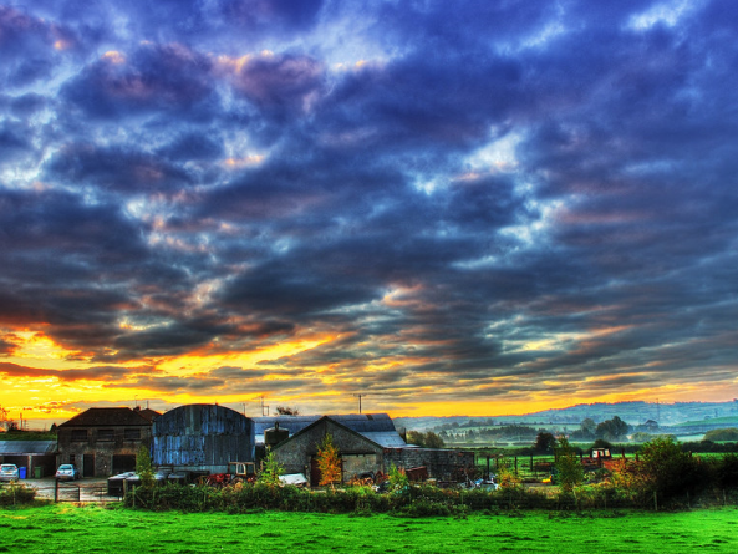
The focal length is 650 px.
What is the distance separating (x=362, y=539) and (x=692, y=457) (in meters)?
30.5

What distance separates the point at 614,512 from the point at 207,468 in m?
41.5

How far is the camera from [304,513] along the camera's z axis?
41.4m

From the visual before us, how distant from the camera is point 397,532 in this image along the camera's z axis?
33.3 m

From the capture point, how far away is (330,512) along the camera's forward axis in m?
41.6

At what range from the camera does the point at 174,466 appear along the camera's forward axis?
67.9m

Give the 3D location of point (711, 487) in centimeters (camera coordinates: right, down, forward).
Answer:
(2468, 1525, 4861)

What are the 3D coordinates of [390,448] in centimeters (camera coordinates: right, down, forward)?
(205, 1718, 6521)

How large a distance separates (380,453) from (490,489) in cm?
1641

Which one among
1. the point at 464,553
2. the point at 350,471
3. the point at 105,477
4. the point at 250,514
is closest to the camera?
the point at 464,553

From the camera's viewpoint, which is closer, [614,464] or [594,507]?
[594,507]

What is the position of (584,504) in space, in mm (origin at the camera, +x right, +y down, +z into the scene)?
(14019, 14921, 43458)

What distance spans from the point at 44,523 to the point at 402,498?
69.8ft

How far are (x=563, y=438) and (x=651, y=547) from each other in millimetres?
17897

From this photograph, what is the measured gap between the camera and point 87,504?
44591mm

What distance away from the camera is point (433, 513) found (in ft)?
133

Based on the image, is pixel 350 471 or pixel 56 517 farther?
pixel 350 471

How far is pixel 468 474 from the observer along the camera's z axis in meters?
66.1

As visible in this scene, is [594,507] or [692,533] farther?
[594,507]

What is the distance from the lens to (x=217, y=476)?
57709 millimetres

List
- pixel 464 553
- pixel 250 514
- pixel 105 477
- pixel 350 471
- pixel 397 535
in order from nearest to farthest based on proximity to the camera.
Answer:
pixel 464 553, pixel 397 535, pixel 250 514, pixel 350 471, pixel 105 477

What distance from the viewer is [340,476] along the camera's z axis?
197 ft

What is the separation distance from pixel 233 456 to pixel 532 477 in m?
35.4
